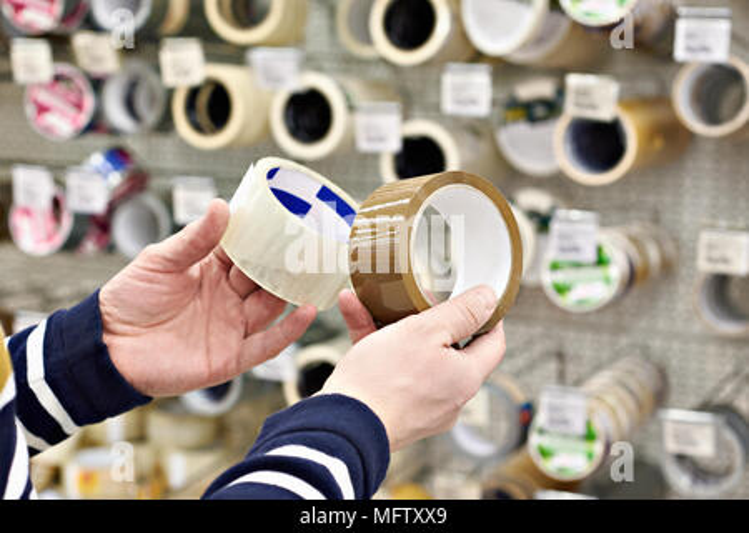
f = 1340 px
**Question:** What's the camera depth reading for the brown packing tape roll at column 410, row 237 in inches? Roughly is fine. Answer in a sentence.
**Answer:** It's roughly 31 in from the lens.

